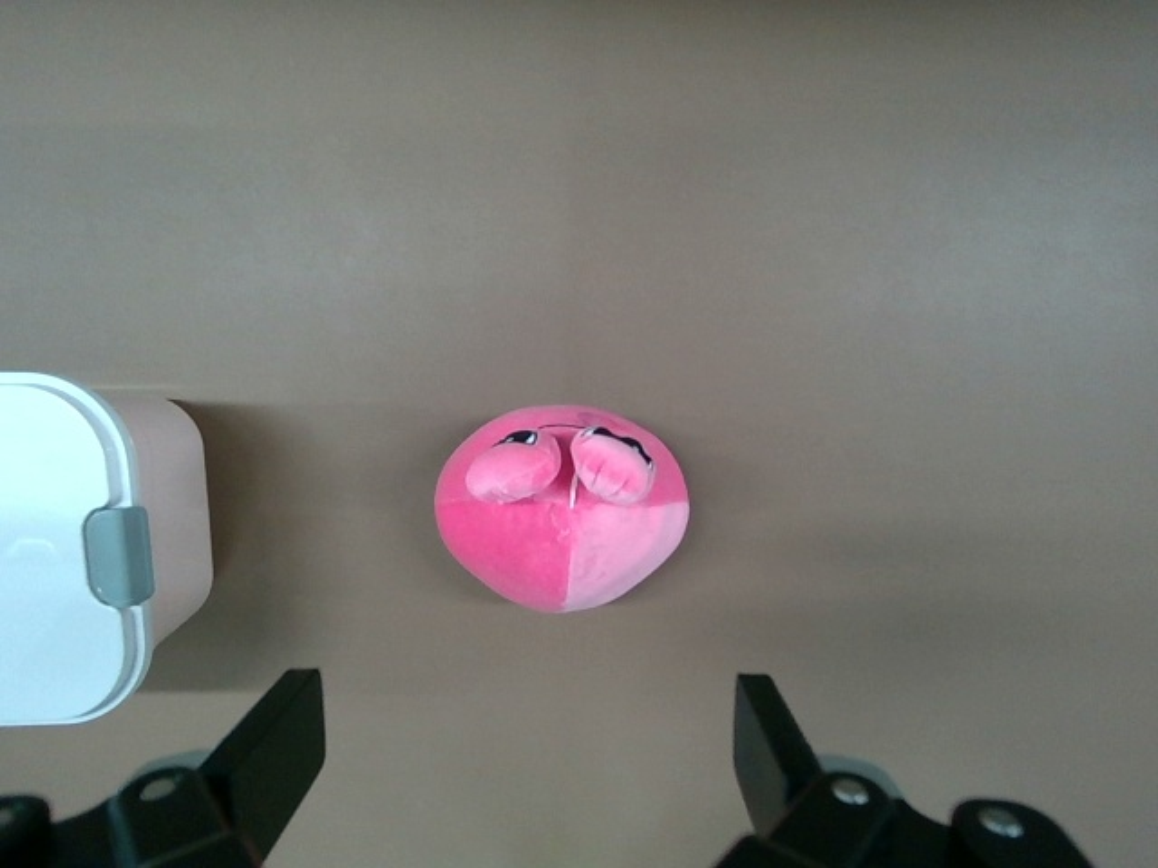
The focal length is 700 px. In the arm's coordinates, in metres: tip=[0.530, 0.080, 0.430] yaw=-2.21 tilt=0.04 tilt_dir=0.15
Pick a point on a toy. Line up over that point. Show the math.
Toy: at (565, 505)
Where the gripper would land: (575, 491)
Gap right in the picture ≈ -0.006 m
Gap up in the picture ≈ -0.010 m
Picture right, in the arm's axes = (cos(yaw), sin(yaw)) = (cos(-2.21), sin(-2.21)) = (-0.597, -0.803)
Picture up, in the arm's axes = (-sin(yaw), cos(yaw)) = (0.803, -0.597)
Move = gap right · picture right + gap up · picture up = -0.006 · (-0.597, -0.803) + (-0.010) · (0.803, -0.597) = (-0.004, 0.011) m
New position = tip + move = (0.530, 0.080) + (-0.004, 0.011) = (0.526, 0.091) m
Distance to move = √((-0.004)² + 0.011²) = 0.012 m
Lined up before the move (within 0.02 m)? 0.012 < 0.02, so yes
